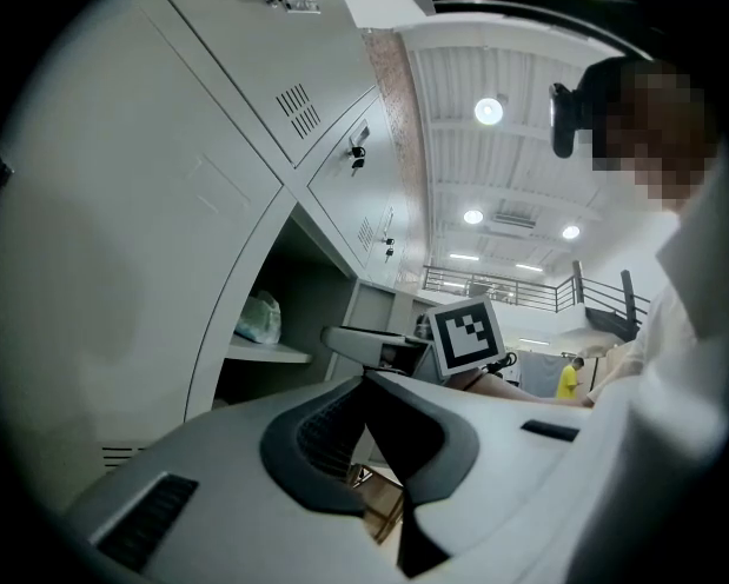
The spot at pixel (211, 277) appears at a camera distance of 13.6 centimetres.
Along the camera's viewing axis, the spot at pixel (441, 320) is 15.7 centimetres out.
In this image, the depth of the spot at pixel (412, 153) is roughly 237.0 centimetres.
